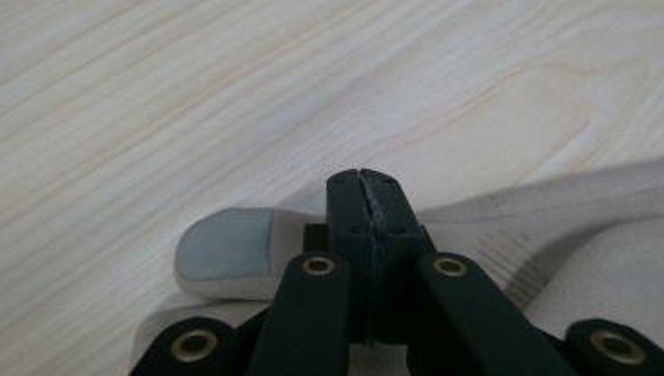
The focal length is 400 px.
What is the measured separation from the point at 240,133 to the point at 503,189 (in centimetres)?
8.5

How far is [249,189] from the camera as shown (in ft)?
0.403

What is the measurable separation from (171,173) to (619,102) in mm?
150

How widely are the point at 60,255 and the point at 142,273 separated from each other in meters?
0.027

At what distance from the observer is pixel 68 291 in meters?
0.114

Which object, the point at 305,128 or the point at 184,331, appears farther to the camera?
the point at 305,128

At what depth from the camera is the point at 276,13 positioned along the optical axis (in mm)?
146

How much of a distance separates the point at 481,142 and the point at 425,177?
0.022 meters

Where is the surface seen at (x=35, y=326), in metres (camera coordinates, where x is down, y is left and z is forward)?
(0.039, 0.084, 0.111)

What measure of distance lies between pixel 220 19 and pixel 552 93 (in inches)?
4.77

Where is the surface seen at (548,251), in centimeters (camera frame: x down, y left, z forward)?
(1.6, -5.4, 9.8)

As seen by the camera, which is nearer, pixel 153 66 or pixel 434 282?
pixel 434 282

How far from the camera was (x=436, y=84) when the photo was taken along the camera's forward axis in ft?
0.442

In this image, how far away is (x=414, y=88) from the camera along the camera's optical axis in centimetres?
13.4

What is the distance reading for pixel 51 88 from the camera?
13.6 cm

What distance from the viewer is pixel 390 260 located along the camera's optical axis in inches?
3.13

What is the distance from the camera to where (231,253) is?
9.5 cm

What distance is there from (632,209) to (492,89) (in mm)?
55

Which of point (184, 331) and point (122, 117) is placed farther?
point (122, 117)

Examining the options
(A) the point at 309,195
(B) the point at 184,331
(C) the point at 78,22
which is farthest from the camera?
(C) the point at 78,22

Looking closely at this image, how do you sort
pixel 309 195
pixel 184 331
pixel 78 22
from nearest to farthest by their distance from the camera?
1. pixel 184 331
2. pixel 309 195
3. pixel 78 22

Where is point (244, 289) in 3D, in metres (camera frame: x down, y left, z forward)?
(0.024, 0.021, 0.094)

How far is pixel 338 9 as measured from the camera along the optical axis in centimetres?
14.6
